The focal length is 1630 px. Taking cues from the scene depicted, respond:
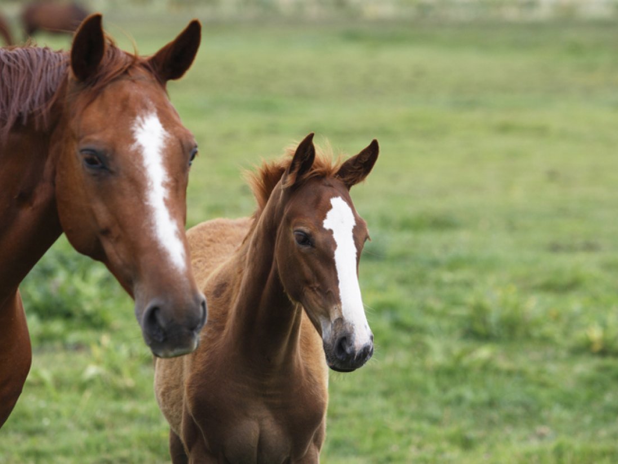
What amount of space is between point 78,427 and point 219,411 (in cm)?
340

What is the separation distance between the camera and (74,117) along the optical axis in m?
4.72

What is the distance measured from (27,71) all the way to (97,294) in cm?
806

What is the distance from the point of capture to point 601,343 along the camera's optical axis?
12244 mm

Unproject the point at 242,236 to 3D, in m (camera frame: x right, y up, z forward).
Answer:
(-0.36, -0.02, 8.81)

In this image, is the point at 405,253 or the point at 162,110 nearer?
the point at 162,110

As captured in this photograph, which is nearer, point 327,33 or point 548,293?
point 548,293

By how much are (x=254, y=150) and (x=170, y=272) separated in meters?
21.3

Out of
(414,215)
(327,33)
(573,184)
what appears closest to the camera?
(414,215)

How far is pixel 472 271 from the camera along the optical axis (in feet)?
51.2

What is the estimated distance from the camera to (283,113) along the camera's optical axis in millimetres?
32529

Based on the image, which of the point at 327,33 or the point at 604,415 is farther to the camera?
the point at 327,33

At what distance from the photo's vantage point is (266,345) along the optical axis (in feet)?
22.1

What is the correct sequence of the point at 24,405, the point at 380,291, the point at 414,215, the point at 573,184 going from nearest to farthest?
the point at 24,405
the point at 380,291
the point at 414,215
the point at 573,184

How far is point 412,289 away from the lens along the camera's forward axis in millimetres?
14661

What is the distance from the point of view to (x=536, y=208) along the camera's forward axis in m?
21.0

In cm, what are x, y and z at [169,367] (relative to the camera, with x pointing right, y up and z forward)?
(-66, -64, 768)

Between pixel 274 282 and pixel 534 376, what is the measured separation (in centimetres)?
517

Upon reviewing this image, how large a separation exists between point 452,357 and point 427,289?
2.86 meters

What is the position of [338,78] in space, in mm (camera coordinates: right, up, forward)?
(775, 4099, 43473)

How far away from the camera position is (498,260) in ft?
53.5

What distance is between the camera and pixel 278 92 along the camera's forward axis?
37997 millimetres

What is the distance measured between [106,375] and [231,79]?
30.9 metres
